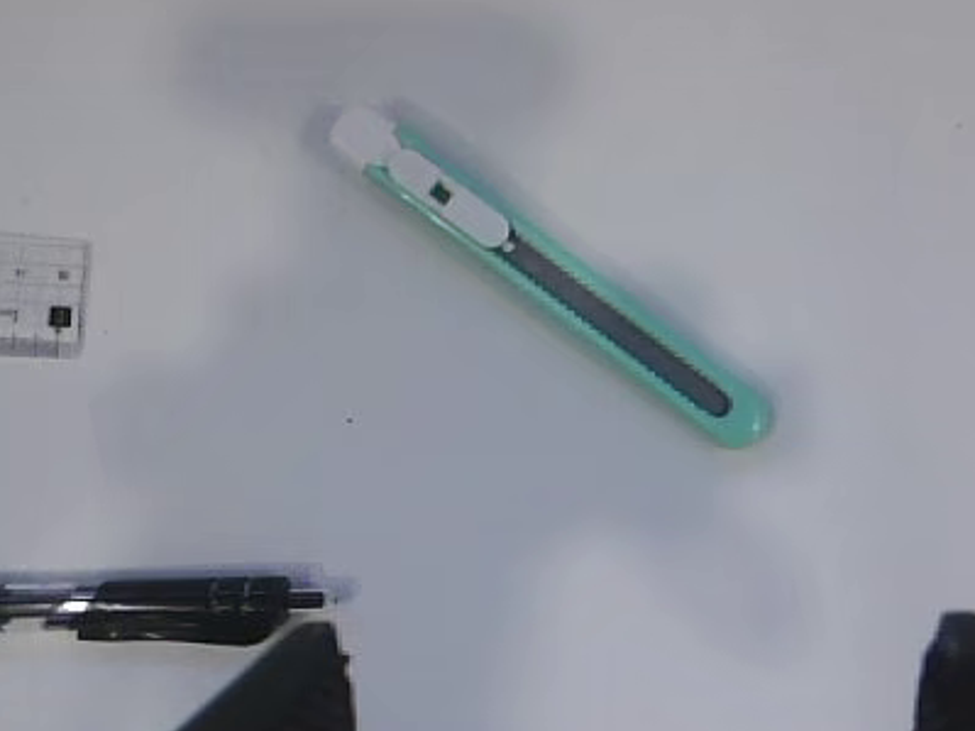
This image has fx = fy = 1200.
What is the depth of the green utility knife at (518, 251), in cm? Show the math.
Physical size: about 12.9 cm
Endpoints: (340, 116), (762, 437)
Size in pixels = sqrt((762 - 340)^2 + (437 - 116)^2) = 530 px
Depth = focal length * physical size / size in pixels = 1200 * 12.9 / 530 = 29.2 cm
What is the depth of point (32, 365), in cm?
29.6
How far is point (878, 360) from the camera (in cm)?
30.0
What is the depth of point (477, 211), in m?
0.290
